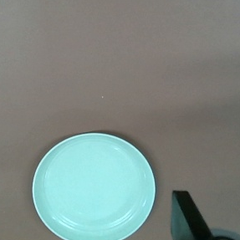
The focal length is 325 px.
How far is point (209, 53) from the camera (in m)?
0.508
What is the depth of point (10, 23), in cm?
50.0
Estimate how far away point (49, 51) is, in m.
0.508
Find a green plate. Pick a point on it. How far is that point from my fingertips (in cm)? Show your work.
Where the fingertips would meet: at (79, 197), depth: about 16.4 cm
Green plate: at (94, 189), depth: about 54.4 cm
Ahead = object depth - fingertip depth = 54.4 - 16.4 = 38.0 cm
Right of the fingertips: about 0.0 cm
Down from the fingertips: about 12.5 cm
Total distance = sqrt(ahead^2 + right^2 + down^2) = sqrt(38.0^2 + 0.0^2 + 12.5^2) = 40.0 cm
